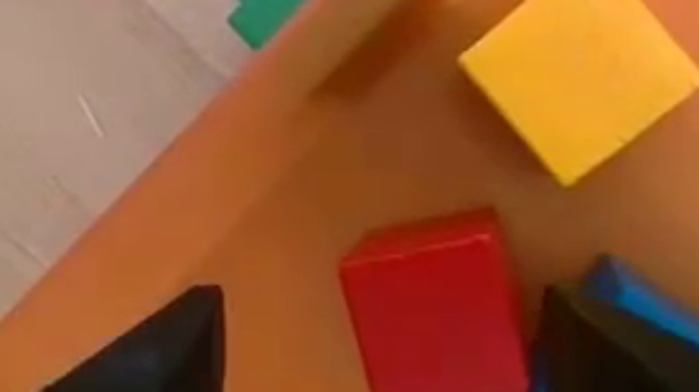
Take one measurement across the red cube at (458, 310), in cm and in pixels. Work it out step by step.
Physical size ≈ 3.1 cm
Opposite edges: (354, 331), (519, 298)
Size in pixels = √((519 − 354)² + (331 − 298)²) = 168 px
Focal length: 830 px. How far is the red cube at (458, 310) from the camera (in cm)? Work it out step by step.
Depth = focal length × physical size ÷ size in pixels = 830 × 3.1 ÷ 168 = 15.3 cm
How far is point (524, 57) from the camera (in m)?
0.14
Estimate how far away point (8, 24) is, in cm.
19.8
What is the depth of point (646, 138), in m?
0.17
